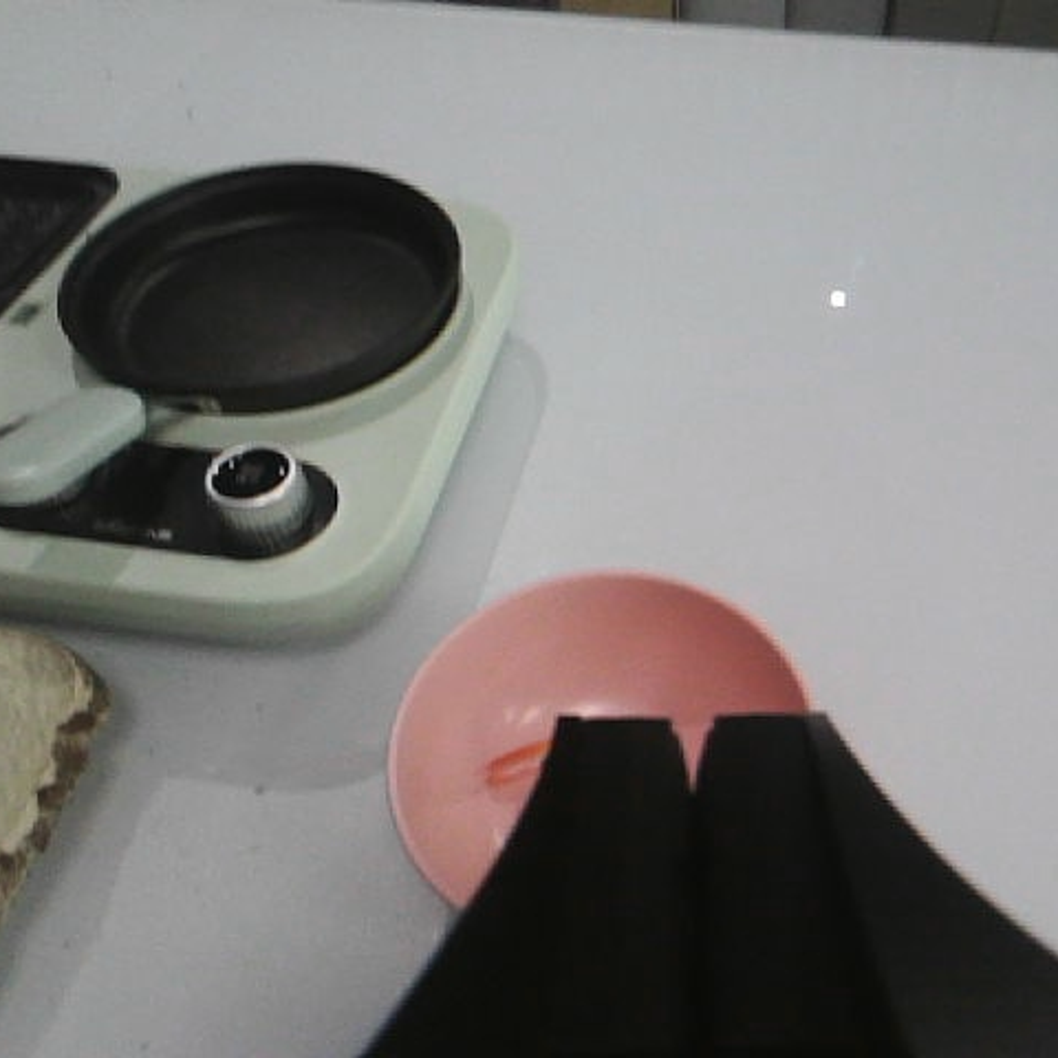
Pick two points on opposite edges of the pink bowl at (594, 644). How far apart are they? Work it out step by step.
Real size ≈ 12.8 cm
Edge pixels: (393, 802), (735, 609)
Size in pixels = sqrt((735 - 393)^2 + (802 - 609)^2) = 393 px
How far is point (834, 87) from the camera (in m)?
0.75
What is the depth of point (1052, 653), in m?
0.44
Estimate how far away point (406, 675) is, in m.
0.42
